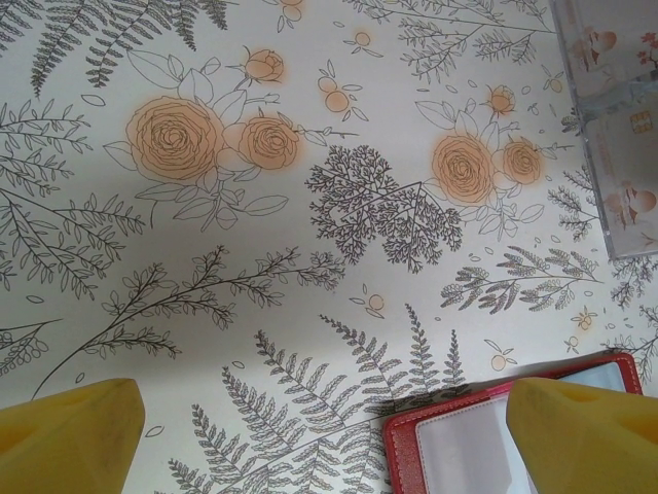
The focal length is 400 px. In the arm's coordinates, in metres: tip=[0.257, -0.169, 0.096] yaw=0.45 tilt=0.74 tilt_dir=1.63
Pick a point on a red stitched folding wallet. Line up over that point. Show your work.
Red stitched folding wallet: at (407, 457)
Spot straight below the gripper: (276, 370)
Gap right in the image ~ 0.057 m
Gap up in the image ~ -0.039 m
Image right, in the arm's axes = (cos(yaw), sin(yaw)) = (cos(0.45), sin(0.45)) = (0.900, 0.435)
Image up, in the arm's axes = (-sin(yaw), cos(yaw)) = (-0.435, 0.900)
Move = gap right * image right + gap up * image up = 0.057 * (0.900, 0.435) + (-0.039) * (-0.435, 0.900) = (0.068, -0.010) m
New position = tip + move = (0.257, -0.169) + (0.068, -0.010) = (0.325, -0.179) m
Length of the move = sqrt(0.068**2 + (-0.010)**2) = 0.069 m
Lined up before moving (within 0.02 m)? 0.069 >= 0.02, so no
